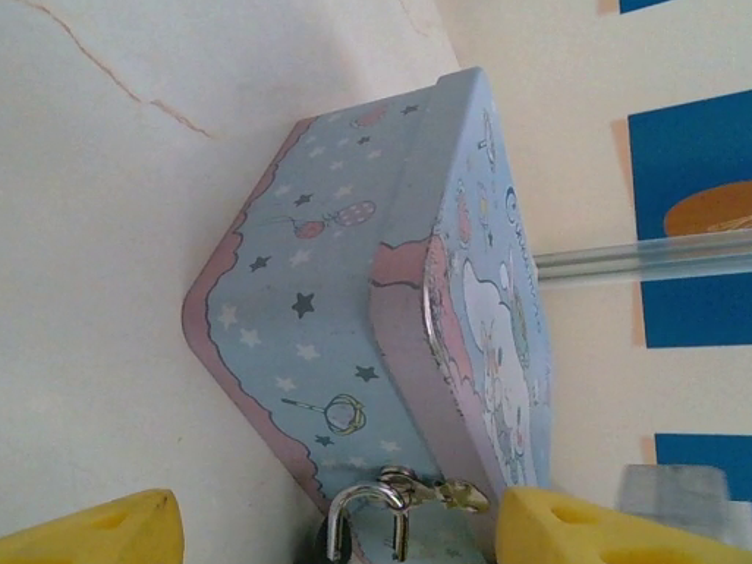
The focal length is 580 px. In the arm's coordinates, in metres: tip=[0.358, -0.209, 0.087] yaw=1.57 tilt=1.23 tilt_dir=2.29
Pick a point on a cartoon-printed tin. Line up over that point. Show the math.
Cartoon-printed tin: pixel (362, 311)
Going straight down, the gripper lands at: (43, 499)
Offset right in the image: about 0.036 m
Offset up in the image: about 0.042 m
Image right, in the arm's axes = (cos(yaw), sin(yaw)) = (cos(1.57), sin(1.57)) = (0.001, 1.000)
Image up, in the arm's axes = (-sin(yaw), cos(yaw)) = (-1.000, 0.001)
Move = offset right * image right + offset up * image up = 0.036 * (0.001, 1.000) + 0.042 * (-1.000, 0.001) = (-0.042, 0.036) m
New position = tip + move = (0.358, -0.209) + (-0.042, 0.036) = (0.316, -0.173) m
Length of the move = sqrt((-0.042)^2 + 0.036^2) = 0.055 m
Lined up already (within 0.02 m)? 0.055 >= 0.02, so no
